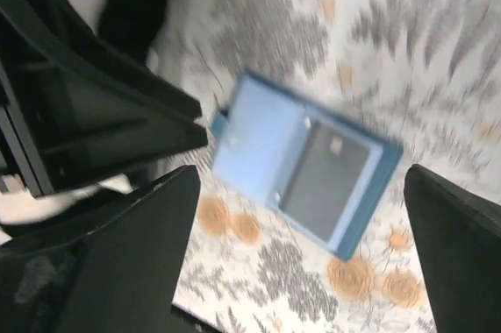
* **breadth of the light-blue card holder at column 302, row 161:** 10 cm
